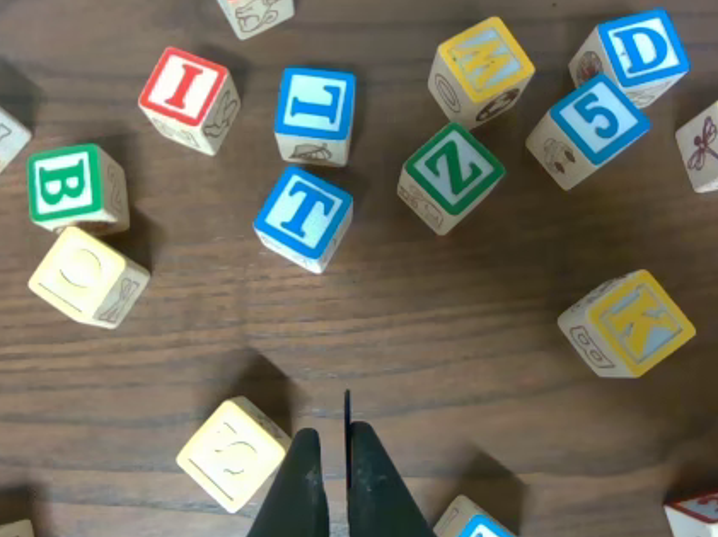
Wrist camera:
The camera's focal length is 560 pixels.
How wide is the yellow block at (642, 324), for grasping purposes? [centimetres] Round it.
3 cm
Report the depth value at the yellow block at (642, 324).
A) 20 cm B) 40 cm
A
